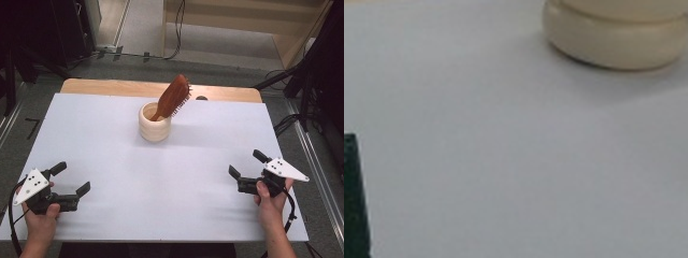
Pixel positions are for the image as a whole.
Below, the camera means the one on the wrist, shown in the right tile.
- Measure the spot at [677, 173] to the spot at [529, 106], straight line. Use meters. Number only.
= 0.093
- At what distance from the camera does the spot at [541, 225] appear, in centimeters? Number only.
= 21.3
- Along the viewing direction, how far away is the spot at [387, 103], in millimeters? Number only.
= 292
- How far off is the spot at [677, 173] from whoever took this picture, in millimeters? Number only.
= 245
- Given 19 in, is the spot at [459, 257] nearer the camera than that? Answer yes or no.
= Yes.
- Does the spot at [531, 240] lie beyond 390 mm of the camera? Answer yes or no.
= No.
